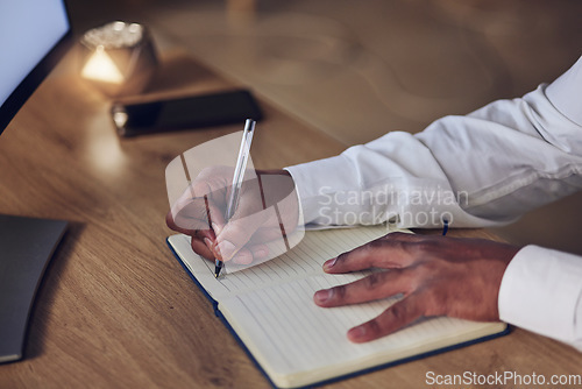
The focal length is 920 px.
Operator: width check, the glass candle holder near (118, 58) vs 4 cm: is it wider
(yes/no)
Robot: yes
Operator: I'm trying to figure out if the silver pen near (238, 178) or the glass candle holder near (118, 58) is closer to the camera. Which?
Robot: The silver pen.
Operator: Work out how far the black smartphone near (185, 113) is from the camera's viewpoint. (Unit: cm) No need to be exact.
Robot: Its depth is about 92 cm.
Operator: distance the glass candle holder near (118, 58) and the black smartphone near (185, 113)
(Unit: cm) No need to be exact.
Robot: Around 10 cm.
